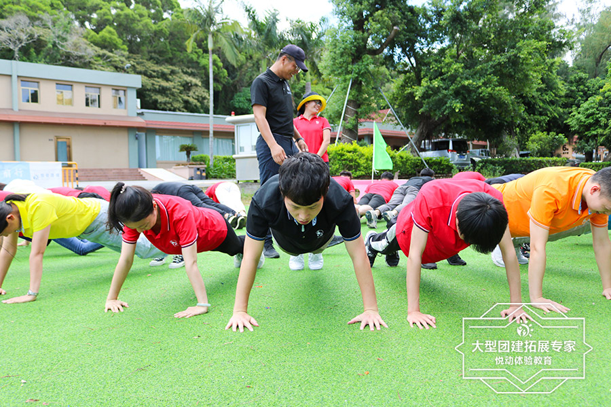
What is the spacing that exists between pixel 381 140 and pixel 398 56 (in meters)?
7.75

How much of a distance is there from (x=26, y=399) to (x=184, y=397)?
0.65 m

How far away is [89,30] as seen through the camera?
27.2 meters

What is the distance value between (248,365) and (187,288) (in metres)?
1.51

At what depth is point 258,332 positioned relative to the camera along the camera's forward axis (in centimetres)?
222

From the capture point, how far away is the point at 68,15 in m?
26.5

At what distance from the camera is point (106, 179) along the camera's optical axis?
21484mm

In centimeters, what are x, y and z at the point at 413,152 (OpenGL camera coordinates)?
(449, 212, -1644)

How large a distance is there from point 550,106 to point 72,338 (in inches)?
834

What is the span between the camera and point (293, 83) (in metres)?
28.1

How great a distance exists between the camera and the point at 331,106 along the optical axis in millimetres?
15781

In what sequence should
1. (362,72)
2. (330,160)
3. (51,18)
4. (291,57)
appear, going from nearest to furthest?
(291,57), (330,160), (362,72), (51,18)

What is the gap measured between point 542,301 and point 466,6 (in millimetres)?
13774

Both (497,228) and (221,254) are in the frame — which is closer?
(497,228)

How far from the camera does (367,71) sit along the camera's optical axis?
14.0 metres

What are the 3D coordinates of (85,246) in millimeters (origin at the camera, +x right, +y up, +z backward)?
(-2574, -501, -4621)

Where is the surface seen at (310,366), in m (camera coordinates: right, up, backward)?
(0.02, -0.76, -1.84)

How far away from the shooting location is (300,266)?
364 cm

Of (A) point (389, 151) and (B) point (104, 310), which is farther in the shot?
(A) point (389, 151)

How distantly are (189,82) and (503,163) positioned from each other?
21270 millimetres

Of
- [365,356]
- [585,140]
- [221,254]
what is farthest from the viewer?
[585,140]

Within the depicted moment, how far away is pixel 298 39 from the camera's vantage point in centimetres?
2258

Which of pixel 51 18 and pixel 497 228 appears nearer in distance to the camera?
pixel 497 228
